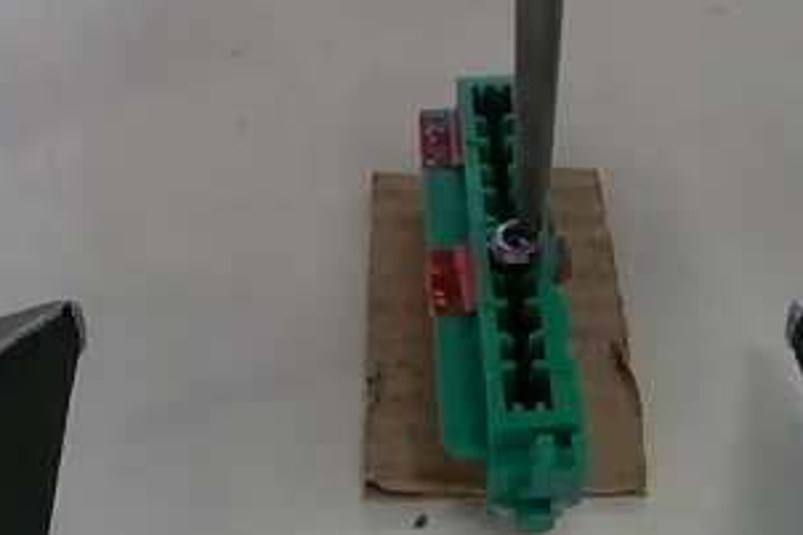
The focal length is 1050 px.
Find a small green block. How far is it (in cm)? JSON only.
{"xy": [509, 395], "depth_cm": 9.0}
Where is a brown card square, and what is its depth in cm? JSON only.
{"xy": [408, 461], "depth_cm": 9.9}
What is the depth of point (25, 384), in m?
0.08
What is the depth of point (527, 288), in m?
0.10
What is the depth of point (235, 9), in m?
0.14
